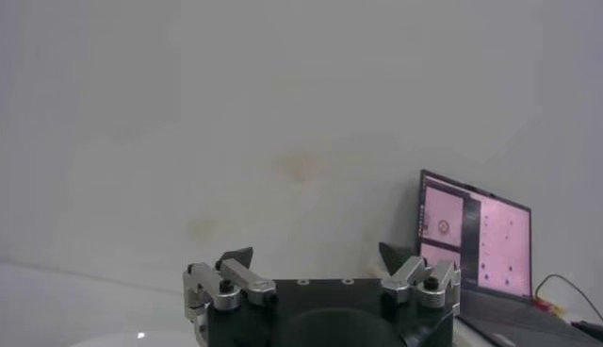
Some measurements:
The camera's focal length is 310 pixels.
(1) What's the distance from my viewpoint to the laptop near (475, 245)?
Solution: 71.6 centimetres.
(2) Say the depth of pixel (525, 146).
Solution: 82.2 centimetres.
(3) How much distance separates the camera from pixel (285, 24)?
Solution: 65.3 centimetres.
(4) What's the camera's distance to pixel (325, 267)?
Solution: 70.7 centimetres.
(5) How far is the laptop near (475, 245) to pixel (285, 24)?
Solution: 65.2 centimetres.
(6) Tell me how far into the scene pixel (352, 67) sits, measured from the camera.
Solution: 69.3 centimetres.
(7) I'd like the distance from the camera to pixel (140, 256).
Solution: 60.9 centimetres.
(8) Any idea how far pixel (245, 204) is from pixel (325, 267)?
Solution: 23.3 centimetres.
